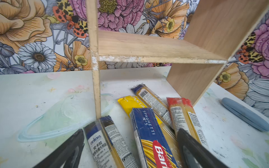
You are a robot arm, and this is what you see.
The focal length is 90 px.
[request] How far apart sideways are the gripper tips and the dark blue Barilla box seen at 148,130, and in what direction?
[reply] 4.5 cm right.
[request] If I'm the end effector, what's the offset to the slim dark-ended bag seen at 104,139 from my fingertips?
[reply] 6.4 cm left, 14.2 cm down, 9.0 cm forward.
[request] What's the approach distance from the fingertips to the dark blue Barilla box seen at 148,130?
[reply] 9.5 cm.
